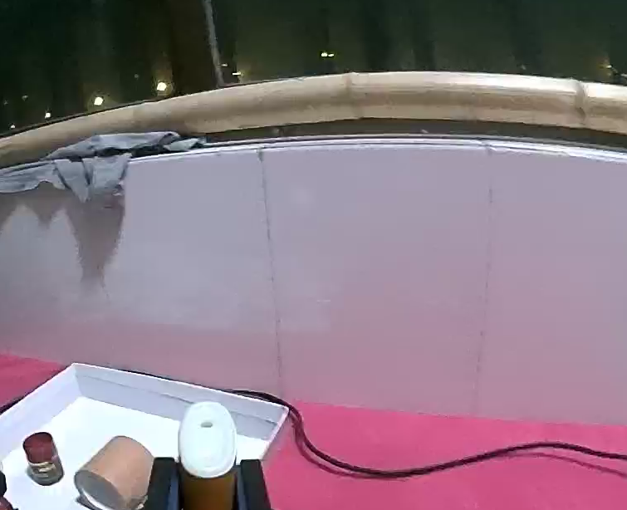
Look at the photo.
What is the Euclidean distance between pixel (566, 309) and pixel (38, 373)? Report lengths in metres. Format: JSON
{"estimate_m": 0.589}
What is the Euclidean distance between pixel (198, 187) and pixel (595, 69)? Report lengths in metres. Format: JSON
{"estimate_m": 0.477}
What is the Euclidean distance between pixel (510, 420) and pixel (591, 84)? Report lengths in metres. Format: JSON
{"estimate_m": 0.322}
